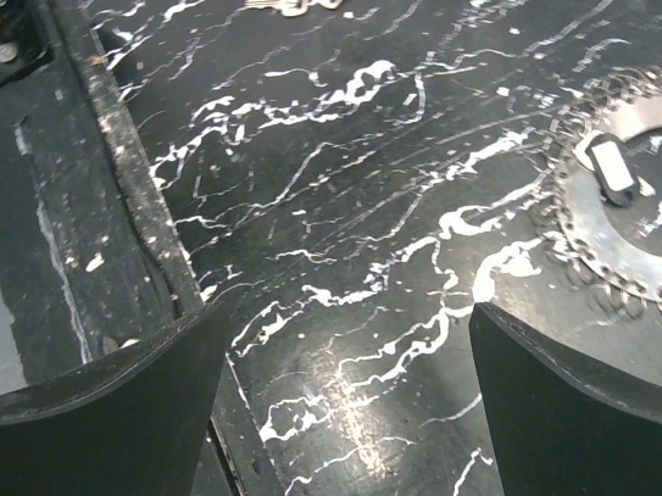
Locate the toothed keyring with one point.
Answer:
(652,216)

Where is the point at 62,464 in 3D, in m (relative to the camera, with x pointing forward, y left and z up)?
(0.066, 0.037, -0.030)

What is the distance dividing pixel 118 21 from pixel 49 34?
0.075m

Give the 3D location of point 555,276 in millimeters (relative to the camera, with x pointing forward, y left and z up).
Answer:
(292, -140, -17)

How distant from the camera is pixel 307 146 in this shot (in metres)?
0.355

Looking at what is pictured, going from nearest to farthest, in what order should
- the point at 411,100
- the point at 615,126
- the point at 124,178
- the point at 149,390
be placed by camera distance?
1. the point at 149,390
2. the point at 615,126
3. the point at 411,100
4. the point at 124,178

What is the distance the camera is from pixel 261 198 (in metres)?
0.354

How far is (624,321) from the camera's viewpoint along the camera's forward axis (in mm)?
276

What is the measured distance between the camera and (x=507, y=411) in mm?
112

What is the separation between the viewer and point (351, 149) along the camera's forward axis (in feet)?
1.134

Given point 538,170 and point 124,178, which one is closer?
point 538,170

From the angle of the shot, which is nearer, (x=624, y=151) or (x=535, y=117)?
(x=624, y=151)

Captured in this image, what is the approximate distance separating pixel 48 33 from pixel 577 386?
1.732ft

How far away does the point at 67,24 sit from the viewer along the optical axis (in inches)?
17.59

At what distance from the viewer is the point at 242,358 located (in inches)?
12.94

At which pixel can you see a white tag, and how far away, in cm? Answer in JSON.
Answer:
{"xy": [608, 167], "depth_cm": 29.2}

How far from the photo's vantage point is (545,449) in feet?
0.295

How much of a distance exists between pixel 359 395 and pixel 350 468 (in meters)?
0.044

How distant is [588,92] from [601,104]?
0.041 feet
